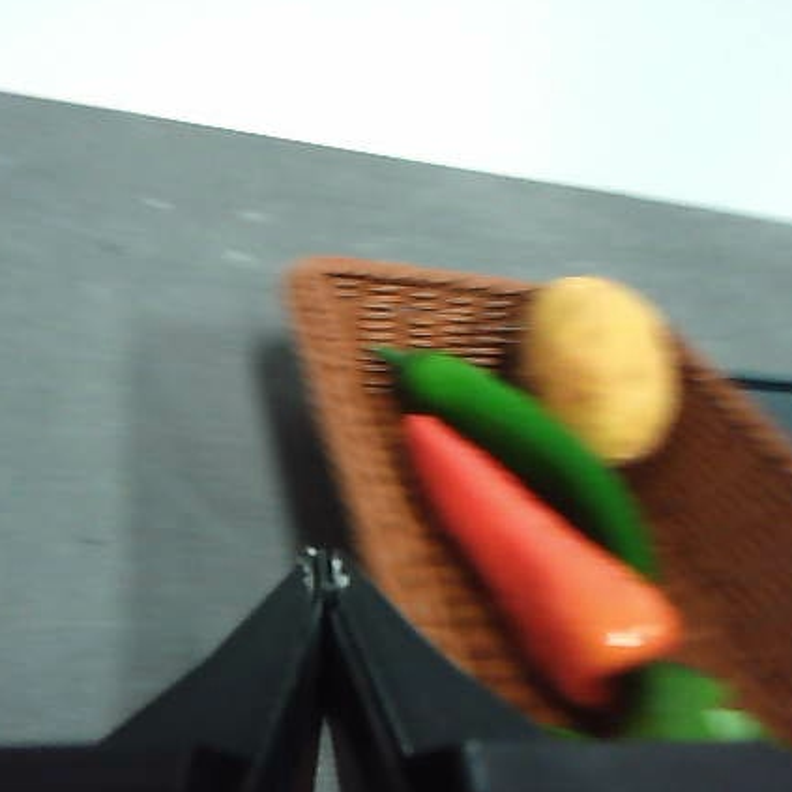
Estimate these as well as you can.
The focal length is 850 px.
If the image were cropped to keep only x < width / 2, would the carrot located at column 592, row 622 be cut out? Yes.
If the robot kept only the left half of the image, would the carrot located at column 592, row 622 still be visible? No.
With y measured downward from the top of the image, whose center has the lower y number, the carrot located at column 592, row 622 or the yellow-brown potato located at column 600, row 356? The yellow-brown potato.
